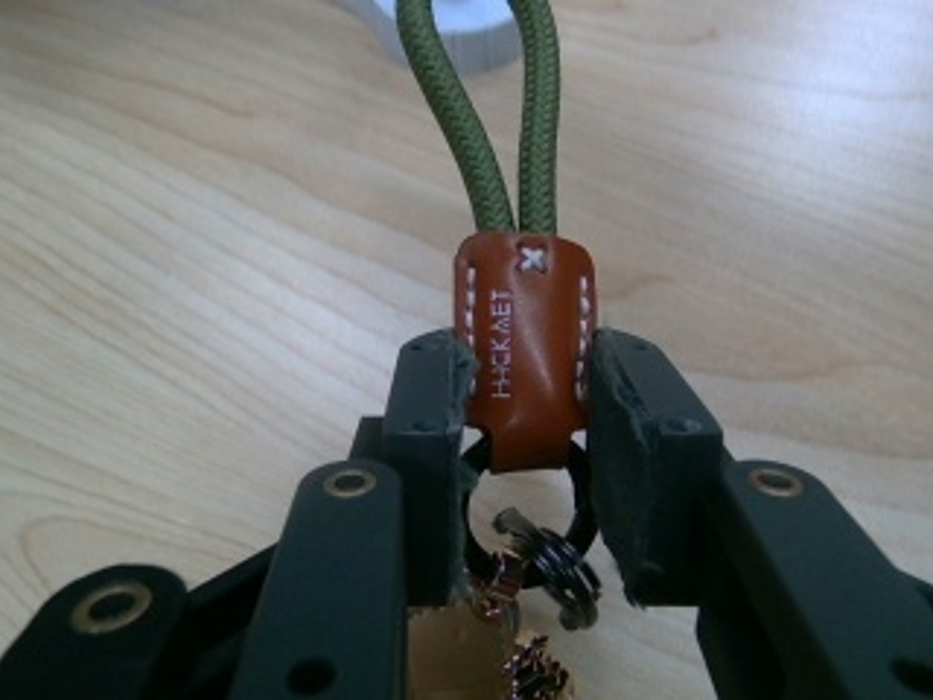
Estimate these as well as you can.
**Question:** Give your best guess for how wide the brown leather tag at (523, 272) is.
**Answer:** about 1.8 cm

